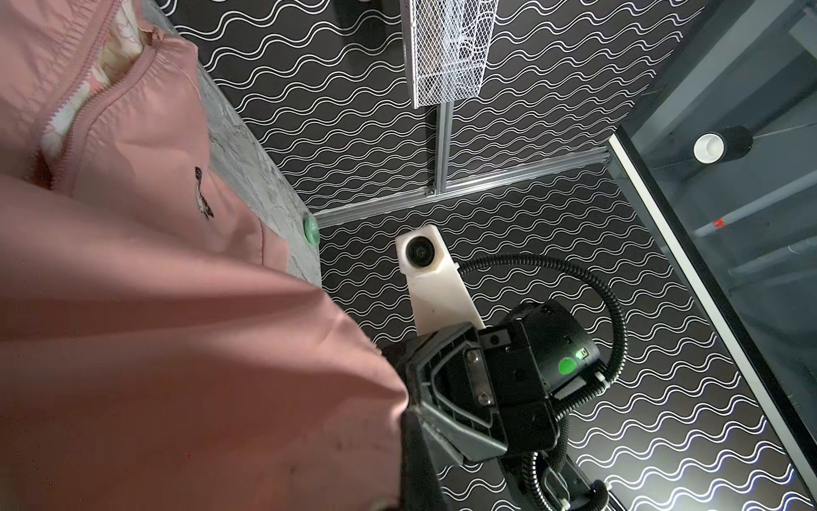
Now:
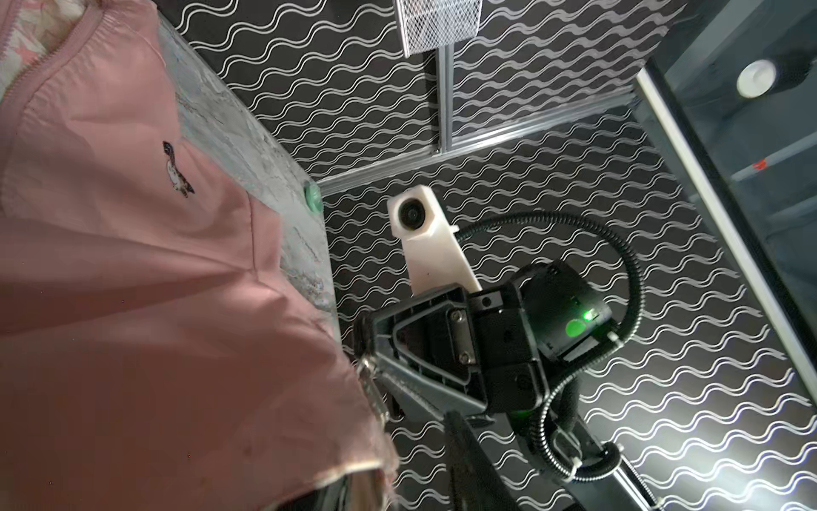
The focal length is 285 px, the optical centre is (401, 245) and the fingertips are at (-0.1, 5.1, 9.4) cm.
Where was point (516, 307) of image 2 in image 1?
[525, 346]
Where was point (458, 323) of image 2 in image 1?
[474, 363]
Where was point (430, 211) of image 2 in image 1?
[439, 250]
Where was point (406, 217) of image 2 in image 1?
[413, 254]
